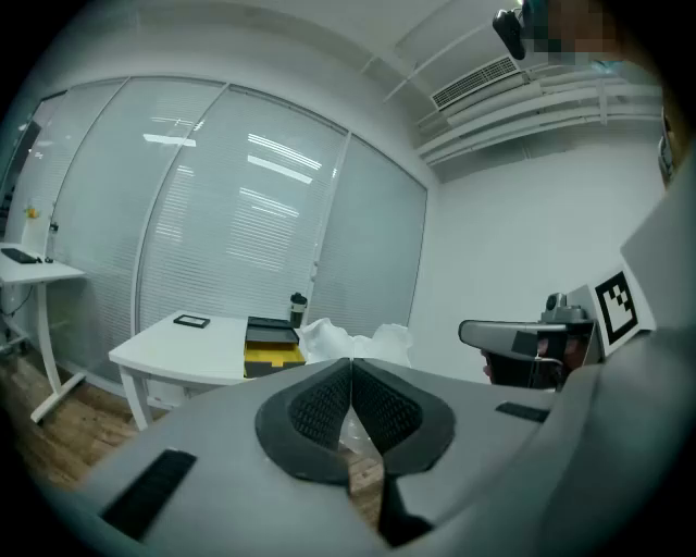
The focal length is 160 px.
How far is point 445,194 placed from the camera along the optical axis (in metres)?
1.678

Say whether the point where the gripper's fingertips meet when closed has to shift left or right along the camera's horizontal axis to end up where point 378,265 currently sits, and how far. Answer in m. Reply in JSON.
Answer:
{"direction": "right", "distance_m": 0.241}

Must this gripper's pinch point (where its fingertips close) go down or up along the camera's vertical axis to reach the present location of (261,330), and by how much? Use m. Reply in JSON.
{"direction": "down", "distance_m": 0.163}

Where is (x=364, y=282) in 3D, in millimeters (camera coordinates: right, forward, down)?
(124, 1285, 37)

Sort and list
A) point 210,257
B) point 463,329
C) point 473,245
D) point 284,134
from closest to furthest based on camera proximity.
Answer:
point 463,329 → point 210,257 → point 284,134 → point 473,245

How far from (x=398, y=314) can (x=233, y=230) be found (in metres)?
1.468

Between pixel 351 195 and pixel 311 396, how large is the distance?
132.8 cm

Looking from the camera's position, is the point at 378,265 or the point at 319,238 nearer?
the point at 319,238

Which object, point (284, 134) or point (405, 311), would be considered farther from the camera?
point (405, 311)

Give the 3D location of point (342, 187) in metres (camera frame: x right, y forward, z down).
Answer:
(-0.054, 1.150, -0.683)

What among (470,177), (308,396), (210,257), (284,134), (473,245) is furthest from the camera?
(470,177)

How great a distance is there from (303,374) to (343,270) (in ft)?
3.656

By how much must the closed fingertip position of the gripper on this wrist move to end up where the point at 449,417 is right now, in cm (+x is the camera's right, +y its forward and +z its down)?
(2.6, -6.9, -0.6)

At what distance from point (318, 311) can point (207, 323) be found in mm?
667

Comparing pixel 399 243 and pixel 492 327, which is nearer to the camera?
pixel 492 327

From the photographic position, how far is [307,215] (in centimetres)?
102.9

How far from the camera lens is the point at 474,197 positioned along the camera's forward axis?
1367 mm

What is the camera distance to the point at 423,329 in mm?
1456

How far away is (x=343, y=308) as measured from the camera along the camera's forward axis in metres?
1.200

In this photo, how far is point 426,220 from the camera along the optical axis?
1.640 metres

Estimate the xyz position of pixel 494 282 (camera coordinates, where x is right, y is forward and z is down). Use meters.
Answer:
(1.185, 1.083, 0.038)

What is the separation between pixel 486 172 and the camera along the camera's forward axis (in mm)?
1269

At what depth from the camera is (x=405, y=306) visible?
1.540 meters

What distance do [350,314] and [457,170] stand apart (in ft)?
7.047

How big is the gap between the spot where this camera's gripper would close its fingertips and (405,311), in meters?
1.558

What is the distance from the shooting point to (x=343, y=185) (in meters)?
1.152

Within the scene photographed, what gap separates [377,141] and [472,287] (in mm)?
1601
